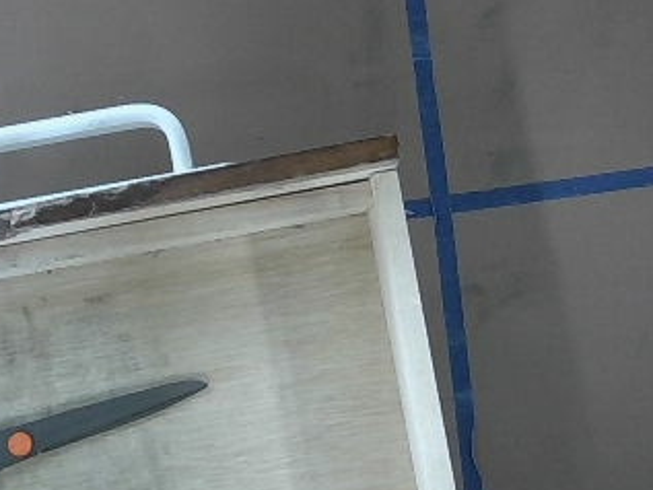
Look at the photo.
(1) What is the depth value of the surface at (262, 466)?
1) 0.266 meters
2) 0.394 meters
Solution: 2)
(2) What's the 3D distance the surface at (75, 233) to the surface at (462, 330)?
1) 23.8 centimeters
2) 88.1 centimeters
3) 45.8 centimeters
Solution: 1)
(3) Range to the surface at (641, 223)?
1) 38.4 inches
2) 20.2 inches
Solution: 2)
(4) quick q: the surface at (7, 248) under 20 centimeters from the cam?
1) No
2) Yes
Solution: 1)
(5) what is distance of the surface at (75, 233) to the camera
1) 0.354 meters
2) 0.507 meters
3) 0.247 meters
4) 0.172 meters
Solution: 1)
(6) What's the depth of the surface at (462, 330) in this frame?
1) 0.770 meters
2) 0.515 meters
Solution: 2)
